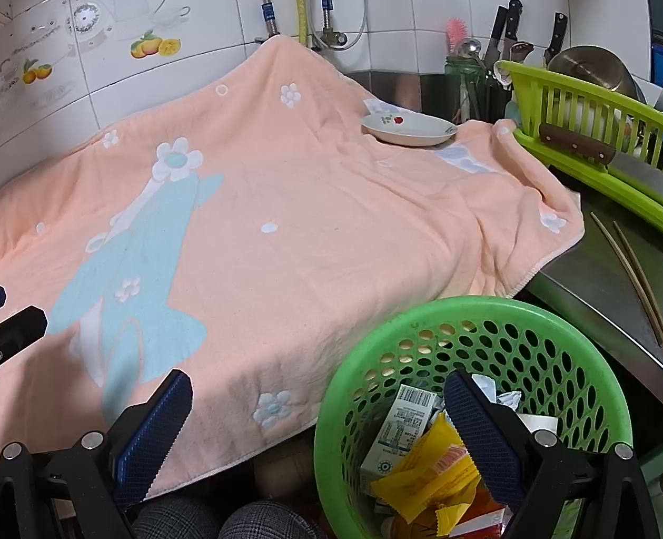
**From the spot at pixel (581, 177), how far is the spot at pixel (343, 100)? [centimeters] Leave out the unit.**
45.4

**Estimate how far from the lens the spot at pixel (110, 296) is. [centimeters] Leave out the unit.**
29.1

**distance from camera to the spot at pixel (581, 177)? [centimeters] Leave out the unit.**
35.2

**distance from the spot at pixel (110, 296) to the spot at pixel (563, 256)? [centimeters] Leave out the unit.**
48.9

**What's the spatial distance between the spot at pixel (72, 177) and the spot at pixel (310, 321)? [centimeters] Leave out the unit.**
55.0

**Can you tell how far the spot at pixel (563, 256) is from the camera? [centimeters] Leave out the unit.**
28.2

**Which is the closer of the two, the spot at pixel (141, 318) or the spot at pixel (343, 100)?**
spot at pixel (141, 318)

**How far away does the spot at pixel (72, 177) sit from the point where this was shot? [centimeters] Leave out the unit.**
44.5

